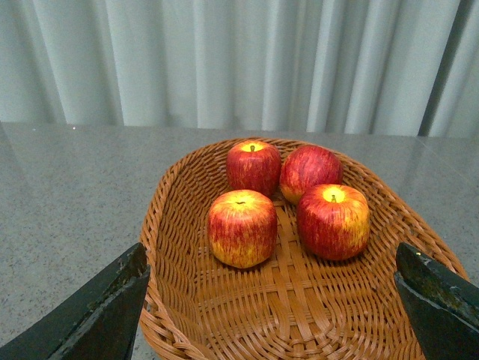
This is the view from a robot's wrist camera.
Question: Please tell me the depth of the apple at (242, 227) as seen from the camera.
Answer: approximately 25 cm

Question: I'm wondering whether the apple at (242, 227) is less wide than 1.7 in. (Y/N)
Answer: N

